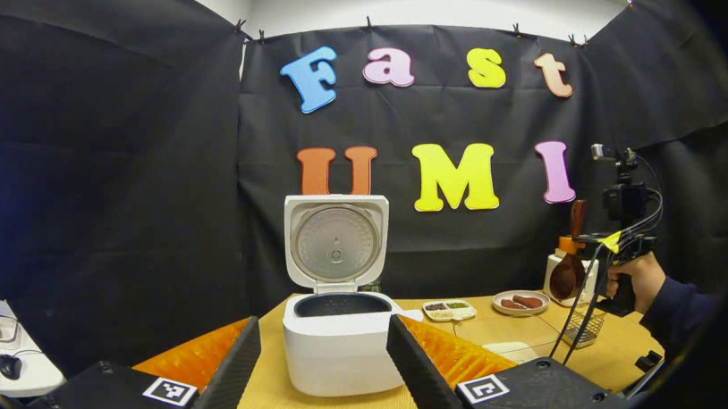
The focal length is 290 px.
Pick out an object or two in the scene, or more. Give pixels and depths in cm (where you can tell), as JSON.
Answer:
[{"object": "wire chopstick holder", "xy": [584, 325]}, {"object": "rice cooker", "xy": [340, 334], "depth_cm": 36.5}, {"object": "wooden spoon", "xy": [568, 272], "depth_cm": 41.8}]

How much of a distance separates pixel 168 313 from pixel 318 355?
709 millimetres

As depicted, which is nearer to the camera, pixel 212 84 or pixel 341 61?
pixel 212 84

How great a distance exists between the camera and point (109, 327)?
508 millimetres

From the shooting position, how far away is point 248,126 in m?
1.096

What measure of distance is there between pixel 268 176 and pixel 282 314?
2.026ft

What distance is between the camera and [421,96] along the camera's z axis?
1129mm

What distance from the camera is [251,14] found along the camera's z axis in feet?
5.223

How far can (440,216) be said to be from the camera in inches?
43.21

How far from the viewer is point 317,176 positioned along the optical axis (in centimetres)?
112.2

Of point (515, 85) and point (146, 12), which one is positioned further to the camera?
point (515, 85)

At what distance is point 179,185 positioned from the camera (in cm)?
81.2

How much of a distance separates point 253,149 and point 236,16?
140.1 cm

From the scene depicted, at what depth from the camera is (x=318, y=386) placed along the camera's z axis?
36.8 centimetres

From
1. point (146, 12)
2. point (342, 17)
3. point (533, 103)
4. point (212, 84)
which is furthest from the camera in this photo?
point (342, 17)

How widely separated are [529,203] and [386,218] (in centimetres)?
76.3

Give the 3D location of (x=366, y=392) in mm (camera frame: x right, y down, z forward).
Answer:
(15, 363, 386)

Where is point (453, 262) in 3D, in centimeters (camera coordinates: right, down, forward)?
(35.8, 26.2, 106.9)
